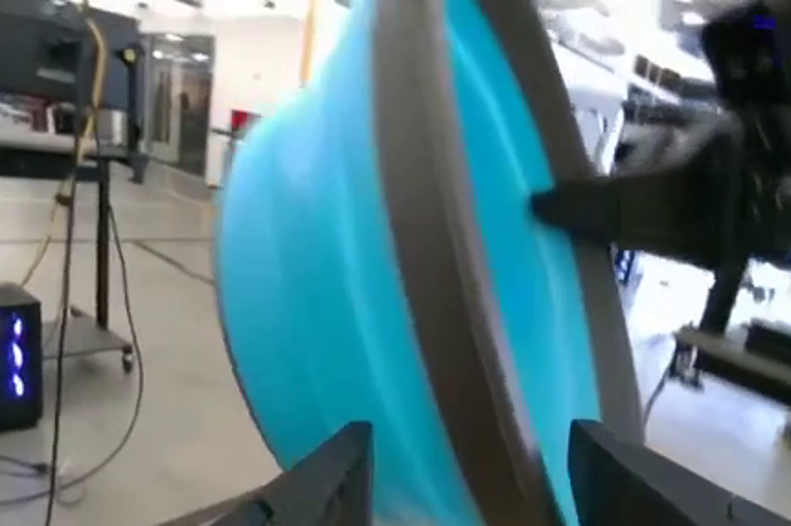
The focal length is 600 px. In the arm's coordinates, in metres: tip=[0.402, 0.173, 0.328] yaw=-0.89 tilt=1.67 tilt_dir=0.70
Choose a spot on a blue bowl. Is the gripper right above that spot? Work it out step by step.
Blue bowl: at (409, 297)
Spot straight below the gripper: (451, 511)
Error right in the picture ≈ -0.016 m
Error up in the picture ≈ -0.005 m (measured parallel to the ground, though from here the point appears above the landing spot)
Picture right, in the arm's axes = (cos(yaw), sin(yaw)) = (cos(-0.89), sin(-0.89)) = (0.629, -0.777)
Picture up, in the arm's axes = (-sin(yaw), cos(yaw)) = (0.777, 0.629)
Move = error right * picture right + error up * picture up = -0.016 * (0.629, -0.777) + (-0.005) * (0.777, 0.629) = (-0.014, 0.009) m
Goal = tip + move = (0.402, 0.173) + (-0.014, 0.009) = (0.388, 0.182) m
Distance to move = sqrt((-0.014)^2 + 0.009^2) = 0.017 m
Lined up (within 0.02 m)? 0.017 < 0.02, so yes
